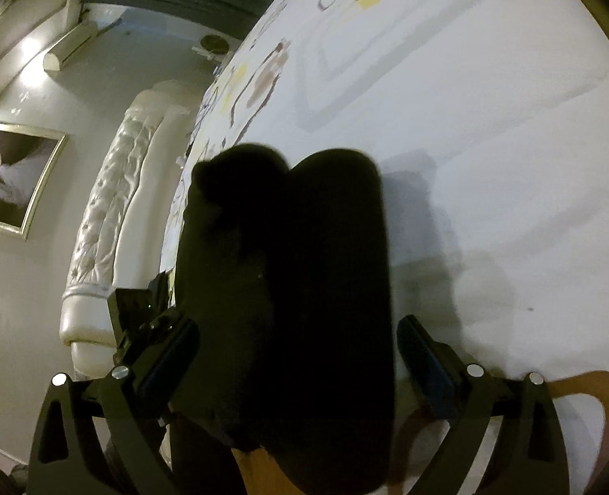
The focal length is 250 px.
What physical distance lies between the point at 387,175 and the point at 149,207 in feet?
4.446

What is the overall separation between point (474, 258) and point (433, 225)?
2.6cm

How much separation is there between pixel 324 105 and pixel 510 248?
190mm

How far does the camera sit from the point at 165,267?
959 millimetres

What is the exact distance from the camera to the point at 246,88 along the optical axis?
0.500 meters

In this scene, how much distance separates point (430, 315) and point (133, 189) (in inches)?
59.82

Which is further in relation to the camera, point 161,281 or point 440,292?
point 161,281

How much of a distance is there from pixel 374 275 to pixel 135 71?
109.51 inches

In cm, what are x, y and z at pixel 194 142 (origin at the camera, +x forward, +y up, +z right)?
(118.3, 57.2, -59.6)

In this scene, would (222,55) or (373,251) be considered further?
(222,55)

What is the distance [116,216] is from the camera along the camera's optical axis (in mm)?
1071

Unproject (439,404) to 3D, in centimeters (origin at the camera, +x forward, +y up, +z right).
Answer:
(6.2, -5.2, 4.6)

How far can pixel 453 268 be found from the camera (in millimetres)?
90

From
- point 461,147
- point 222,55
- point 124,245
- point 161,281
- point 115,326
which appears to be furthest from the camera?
point 222,55

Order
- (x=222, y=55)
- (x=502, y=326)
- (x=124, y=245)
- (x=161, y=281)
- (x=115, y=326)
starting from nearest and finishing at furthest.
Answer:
1. (x=502, y=326)
2. (x=115, y=326)
3. (x=161, y=281)
4. (x=124, y=245)
5. (x=222, y=55)

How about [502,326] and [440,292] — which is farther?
[440,292]

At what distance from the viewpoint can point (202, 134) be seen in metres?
0.997

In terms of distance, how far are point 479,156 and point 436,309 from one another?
7.0cm

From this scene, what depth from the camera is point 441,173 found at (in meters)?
0.101

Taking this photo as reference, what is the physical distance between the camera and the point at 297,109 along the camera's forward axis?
0.242 meters

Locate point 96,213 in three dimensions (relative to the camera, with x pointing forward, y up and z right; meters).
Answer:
(1.021, 0.189, -1.155)

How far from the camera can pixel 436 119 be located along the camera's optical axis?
0.105 m

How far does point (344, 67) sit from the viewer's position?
7.21 inches
